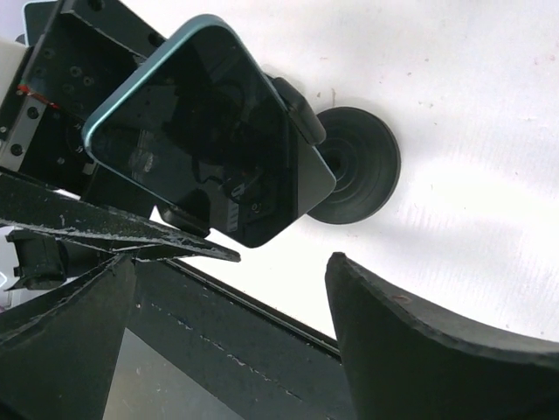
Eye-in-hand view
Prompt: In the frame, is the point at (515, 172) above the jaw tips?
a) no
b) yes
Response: b) yes

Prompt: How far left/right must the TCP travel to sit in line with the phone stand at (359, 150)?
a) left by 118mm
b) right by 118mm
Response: b) right by 118mm

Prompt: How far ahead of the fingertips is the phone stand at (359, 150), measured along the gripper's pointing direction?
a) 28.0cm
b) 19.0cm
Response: b) 19.0cm

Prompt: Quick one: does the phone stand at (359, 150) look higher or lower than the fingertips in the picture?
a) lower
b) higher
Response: b) higher

